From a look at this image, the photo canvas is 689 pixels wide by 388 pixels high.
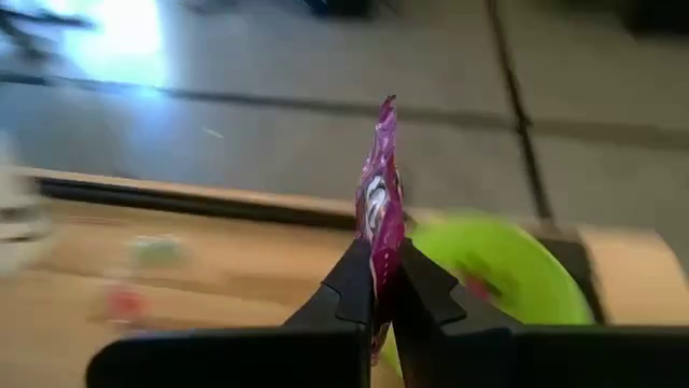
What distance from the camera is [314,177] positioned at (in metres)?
1.617

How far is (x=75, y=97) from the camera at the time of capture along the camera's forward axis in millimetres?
2041

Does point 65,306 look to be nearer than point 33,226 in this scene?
Yes

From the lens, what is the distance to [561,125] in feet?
6.226

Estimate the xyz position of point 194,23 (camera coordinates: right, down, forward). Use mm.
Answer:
(-1173, -1278, 2591)

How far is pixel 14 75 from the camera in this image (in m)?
2.166

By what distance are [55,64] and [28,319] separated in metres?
2.678

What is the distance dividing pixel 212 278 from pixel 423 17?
110.24 inches

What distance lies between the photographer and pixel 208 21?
8.576 feet

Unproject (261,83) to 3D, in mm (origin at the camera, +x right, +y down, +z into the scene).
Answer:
(-544, -668, 2107)

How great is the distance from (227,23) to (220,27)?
0.081 meters

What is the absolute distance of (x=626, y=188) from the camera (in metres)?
1.617

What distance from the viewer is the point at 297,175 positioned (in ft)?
5.338

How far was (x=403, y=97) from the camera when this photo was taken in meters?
2.022

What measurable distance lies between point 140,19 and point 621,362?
10.980 feet

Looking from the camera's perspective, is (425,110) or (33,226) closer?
(33,226)

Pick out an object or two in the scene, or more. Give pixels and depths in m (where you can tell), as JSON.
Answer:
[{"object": "green bucket", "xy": [497, 267], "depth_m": 0.321}, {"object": "magenta packet", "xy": [379, 199]}]

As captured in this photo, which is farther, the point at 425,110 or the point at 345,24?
the point at 345,24
